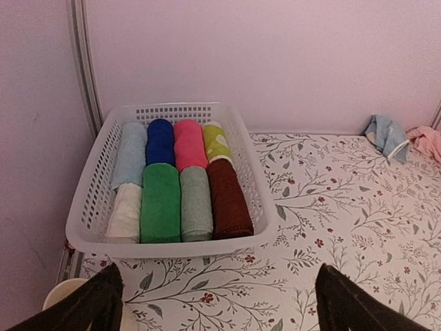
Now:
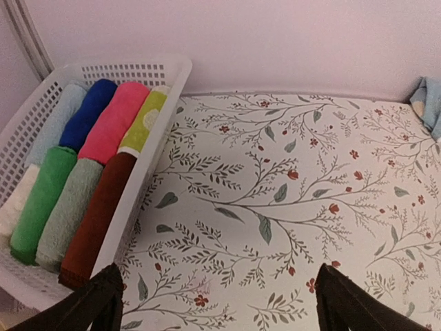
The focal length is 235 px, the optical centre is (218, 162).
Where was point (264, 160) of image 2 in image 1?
[271, 173]
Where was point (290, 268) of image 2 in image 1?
[302, 233]
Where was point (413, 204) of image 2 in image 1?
[374, 195]
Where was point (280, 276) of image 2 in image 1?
[297, 238]
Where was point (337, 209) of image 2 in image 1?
[323, 200]
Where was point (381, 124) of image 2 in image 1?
[345, 150]
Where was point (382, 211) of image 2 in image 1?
[353, 200]
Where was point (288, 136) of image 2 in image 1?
[283, 159]
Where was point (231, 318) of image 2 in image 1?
[272, 267]
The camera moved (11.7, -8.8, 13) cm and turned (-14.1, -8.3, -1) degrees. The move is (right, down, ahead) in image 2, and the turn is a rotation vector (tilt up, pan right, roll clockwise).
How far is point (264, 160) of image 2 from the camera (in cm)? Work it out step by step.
Match in image 1: (271, 173)
Lens distortion: small
Corrected for the turn = (271, 173) rotated by (14.1, 8.3, 1) degrees = (310, 115)
Parallax in x = 310 - 264 = 46 px
Pixels from centre = 310 - 218 = 92 px
Depth = (focal length · move right - pixels from centre · move ahead) / parallax = (235 · 11.7 - 92 · 13) / 46 = (2749.5 - 1196) / 46 = 1553.5 / 46 = 33.8 cm
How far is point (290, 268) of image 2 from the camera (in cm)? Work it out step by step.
Match in image 1: (302, 233)
Lens distortion: too large to triangulate
Depth ≈ 24.4 cm
